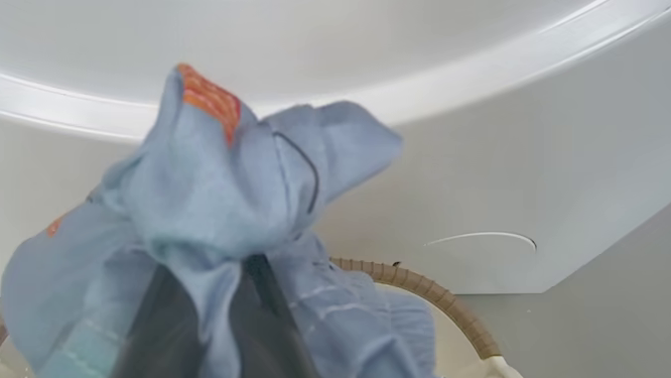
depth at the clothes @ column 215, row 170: 7.8 cm
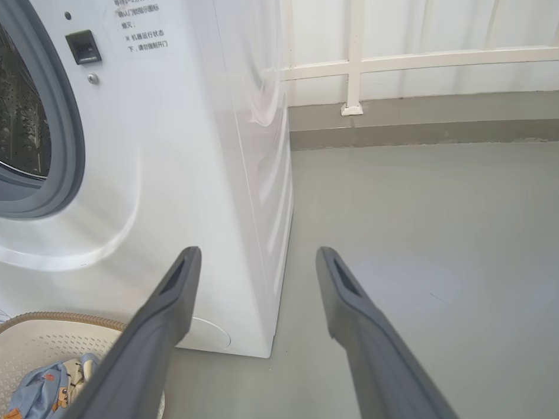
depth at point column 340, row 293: 8.5 cm
